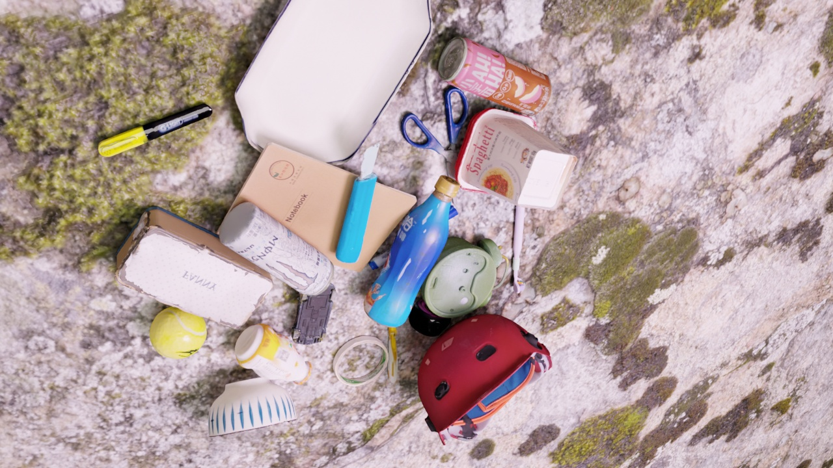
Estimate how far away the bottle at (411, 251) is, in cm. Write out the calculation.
Edge pixels: (451, 177), (378, 323)
Real span parallel to the image plane ≈ 21.9 cm
Span in pixels = √((451 - 378)² + (323 - 177)²) = 163 px
Focal length ≈ 600 px
Distance = focal length × real span / span in pixels = 600 × 21.9 / 163 = 80.6 cm
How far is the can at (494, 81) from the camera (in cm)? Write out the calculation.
Edge pixels: (441, 53), (548, 101)
Real span parallel to the image plane ≈ 14.8 cm
Span in pixels = √((548 - 441)² + (101 - 53)²) = 117 px
Distance = focal length × real span / span in pixels = 600 × 14.8 / 117 = 75.9 cm
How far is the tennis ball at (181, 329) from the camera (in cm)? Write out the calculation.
Edge pixels: (149, 332), (206, 332)
Real span parallel to the image plane ≈ 7.1 cm
Span in pixels = 206 - 149 = 57 px
Distance = focal length × real span / span in pixels = 600 × 7.1 / 57 = 74.7 cm
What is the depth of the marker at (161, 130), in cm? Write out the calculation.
Edge pixels: (98, 151), (211, 109)
Real span parallel to the image plane ≈ 13.1 cm
Span in pixels = √((211 - 98)² + (151 - 109)²) = 121 px
Distance = focal length × real span / span in pixels = 600 × 13.1 / 121 = 65.0 cm
